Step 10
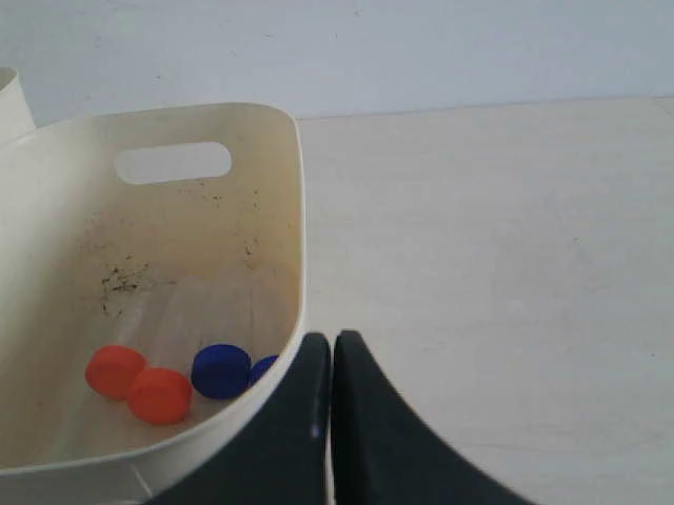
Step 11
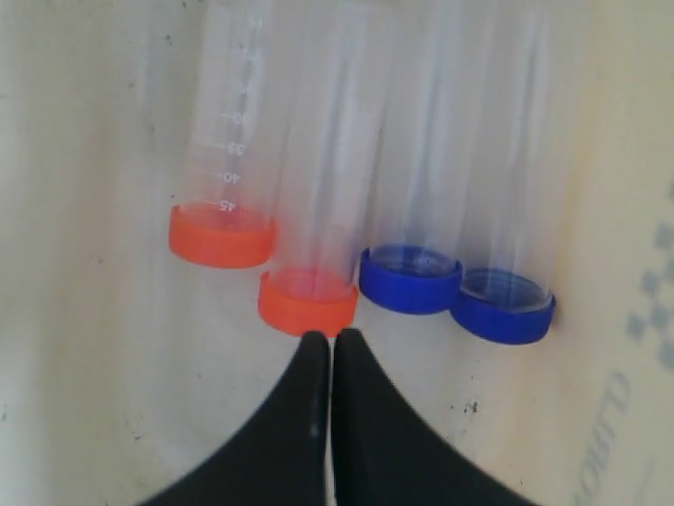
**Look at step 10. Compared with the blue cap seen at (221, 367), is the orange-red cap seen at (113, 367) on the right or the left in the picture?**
left

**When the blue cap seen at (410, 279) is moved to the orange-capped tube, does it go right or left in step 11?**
left

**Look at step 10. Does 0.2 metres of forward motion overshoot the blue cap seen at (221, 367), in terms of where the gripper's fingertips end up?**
yep

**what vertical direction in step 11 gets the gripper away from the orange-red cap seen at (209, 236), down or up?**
down

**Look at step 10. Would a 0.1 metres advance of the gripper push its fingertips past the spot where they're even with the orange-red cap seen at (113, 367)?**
nope

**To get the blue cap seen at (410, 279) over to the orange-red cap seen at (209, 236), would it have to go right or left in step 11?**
left

